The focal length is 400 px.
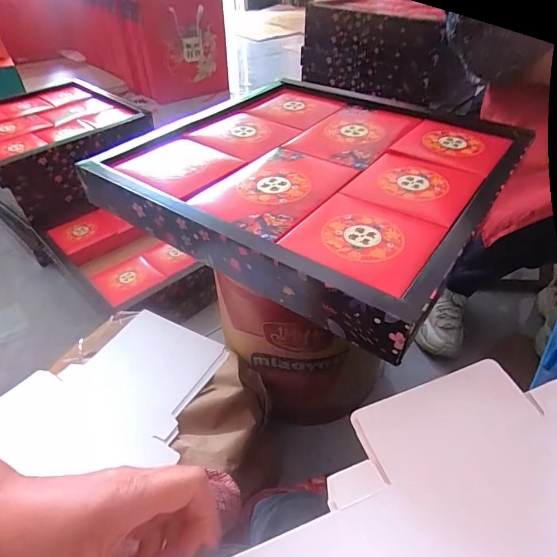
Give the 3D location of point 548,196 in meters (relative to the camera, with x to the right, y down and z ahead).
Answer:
(0.430, -0.131, 0.634)

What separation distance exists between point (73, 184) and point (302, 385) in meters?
0.85

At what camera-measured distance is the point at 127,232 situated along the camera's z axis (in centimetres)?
102.2

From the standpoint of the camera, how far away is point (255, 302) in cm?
53.1

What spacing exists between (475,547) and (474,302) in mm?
897

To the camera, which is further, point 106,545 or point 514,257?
point 514,257

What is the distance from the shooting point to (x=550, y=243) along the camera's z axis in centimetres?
68.9

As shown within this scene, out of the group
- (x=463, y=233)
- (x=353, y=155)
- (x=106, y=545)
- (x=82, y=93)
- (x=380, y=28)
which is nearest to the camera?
(x=106, y=545)

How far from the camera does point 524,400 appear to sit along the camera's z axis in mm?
301

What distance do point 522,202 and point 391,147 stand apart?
26.3 cm

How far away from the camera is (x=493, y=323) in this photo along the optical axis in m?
1.05

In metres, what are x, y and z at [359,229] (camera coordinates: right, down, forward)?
(0.081, -0.049, 0.398)

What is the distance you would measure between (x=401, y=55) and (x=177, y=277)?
2.586 feet

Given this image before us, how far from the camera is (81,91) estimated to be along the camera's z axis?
4.635 ft

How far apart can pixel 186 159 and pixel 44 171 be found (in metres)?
0.70

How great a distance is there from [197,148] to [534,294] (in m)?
0.91

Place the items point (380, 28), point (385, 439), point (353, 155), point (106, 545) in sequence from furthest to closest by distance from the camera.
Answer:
point (380, 28)
point (353, 155)
point (385, 439)
point (106, 545)

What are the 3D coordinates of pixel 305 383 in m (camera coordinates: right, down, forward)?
(0.045, 0.175, 0.664)

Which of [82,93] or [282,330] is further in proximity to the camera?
[82,93]

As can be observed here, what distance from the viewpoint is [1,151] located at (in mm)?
999

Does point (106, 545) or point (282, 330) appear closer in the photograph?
point (106, 545)

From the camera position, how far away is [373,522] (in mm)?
256

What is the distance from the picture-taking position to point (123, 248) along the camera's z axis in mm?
1009
